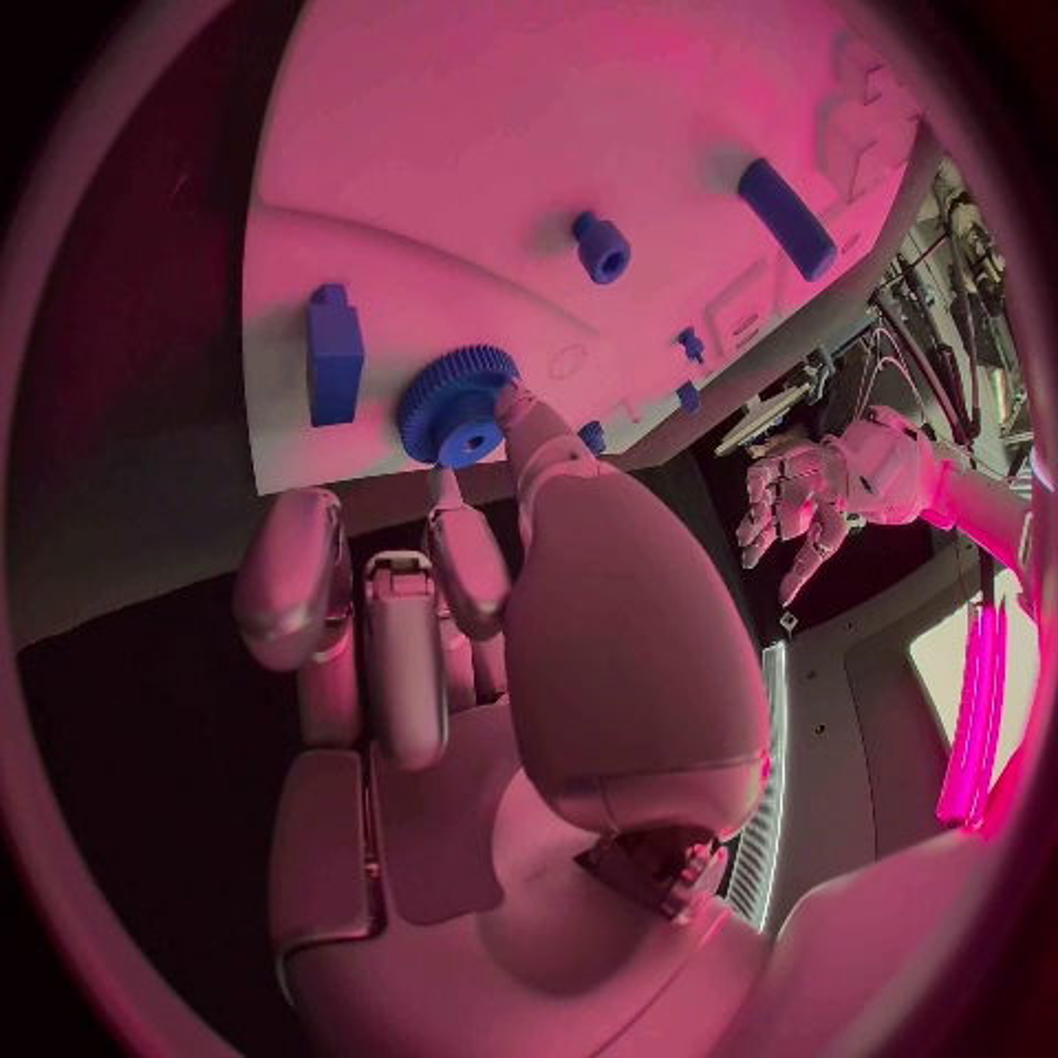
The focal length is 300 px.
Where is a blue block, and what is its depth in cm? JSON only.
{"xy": [336, 355], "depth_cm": 5.8}
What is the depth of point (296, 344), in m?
0.068
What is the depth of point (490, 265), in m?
0.072
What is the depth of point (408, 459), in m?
0.157
